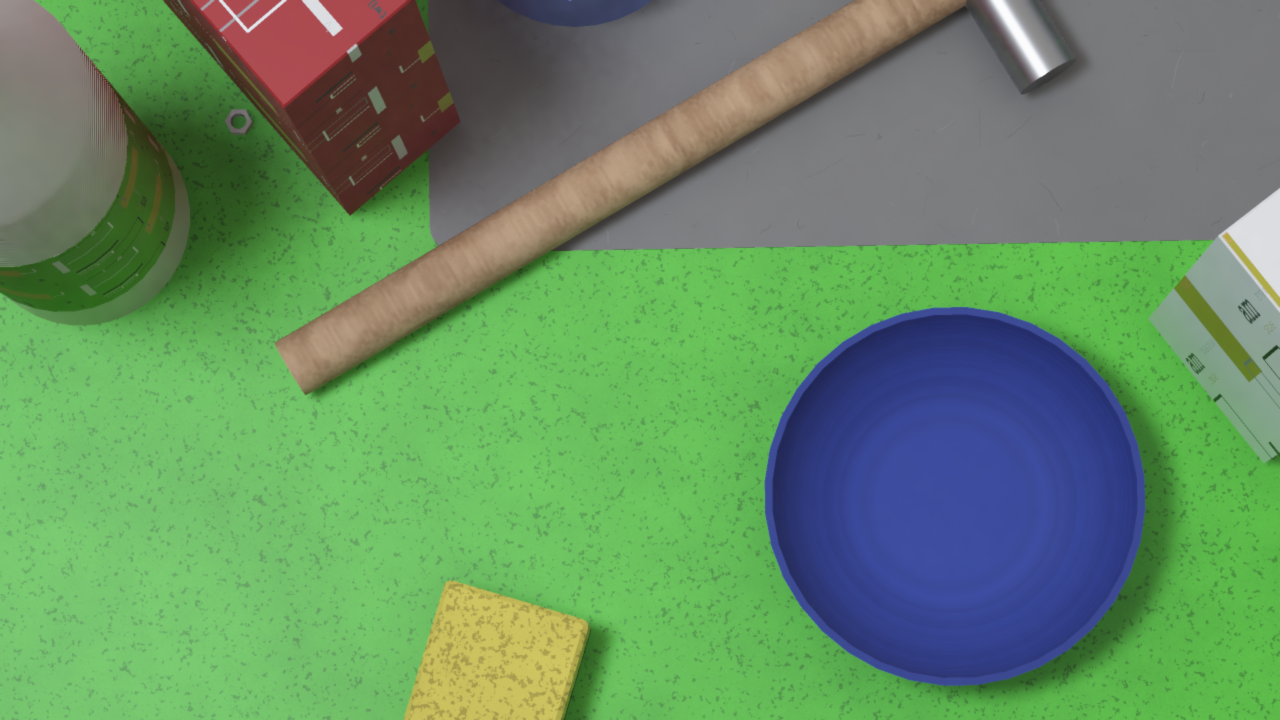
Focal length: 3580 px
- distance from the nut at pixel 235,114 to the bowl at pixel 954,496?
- About 0.33 m.
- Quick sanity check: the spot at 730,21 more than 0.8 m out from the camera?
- yes
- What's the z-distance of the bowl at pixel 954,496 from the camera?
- The bowl at pixel 954,496 sits about 1.44 m away.
